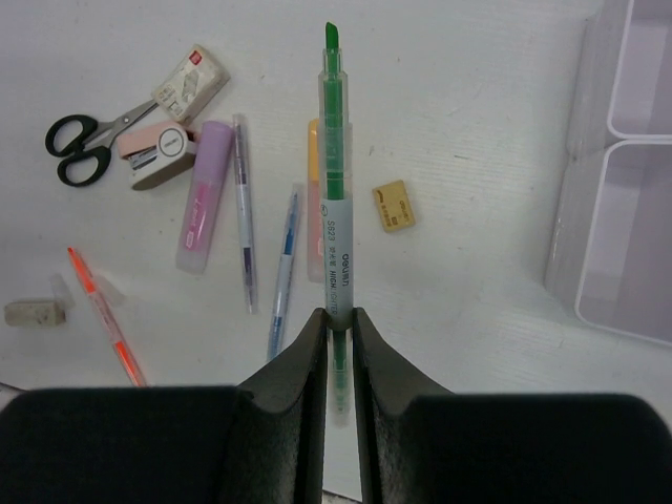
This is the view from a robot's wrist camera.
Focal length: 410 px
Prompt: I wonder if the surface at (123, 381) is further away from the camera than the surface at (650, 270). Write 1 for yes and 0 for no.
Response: 1

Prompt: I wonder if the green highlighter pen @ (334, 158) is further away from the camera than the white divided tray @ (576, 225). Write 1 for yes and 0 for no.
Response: 0

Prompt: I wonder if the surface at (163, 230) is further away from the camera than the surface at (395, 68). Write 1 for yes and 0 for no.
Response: 1

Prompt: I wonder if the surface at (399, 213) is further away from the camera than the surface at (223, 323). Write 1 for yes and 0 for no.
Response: 0

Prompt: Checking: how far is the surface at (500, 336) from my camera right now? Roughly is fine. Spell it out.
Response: Twenty-nine centimetres.

